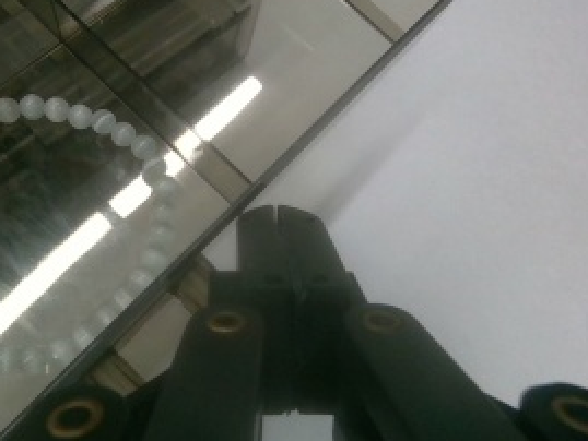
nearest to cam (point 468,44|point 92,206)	point 92,206
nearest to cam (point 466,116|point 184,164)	point 184,164
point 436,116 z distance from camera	23.1 cm
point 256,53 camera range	21.6 cm
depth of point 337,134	21.3 cm
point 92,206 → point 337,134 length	10.9 cm
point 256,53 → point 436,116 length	8.8 cm
